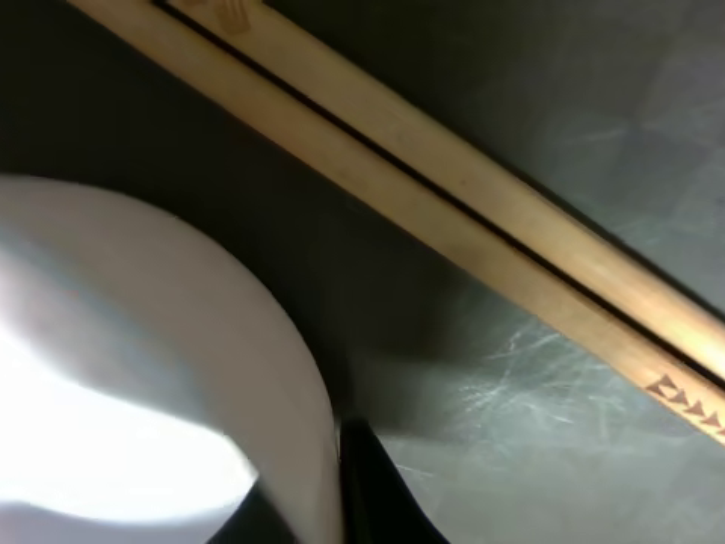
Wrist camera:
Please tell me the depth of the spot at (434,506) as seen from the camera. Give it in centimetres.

10.8 centimetres.

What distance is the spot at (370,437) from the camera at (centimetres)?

8.4 centimetres.

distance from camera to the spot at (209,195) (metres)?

0.085 metres.

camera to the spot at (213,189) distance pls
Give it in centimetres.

8.5 centimetres.

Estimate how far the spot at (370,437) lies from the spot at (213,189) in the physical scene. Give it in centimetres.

5.1 centimetres.

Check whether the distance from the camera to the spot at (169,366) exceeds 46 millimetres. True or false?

True.

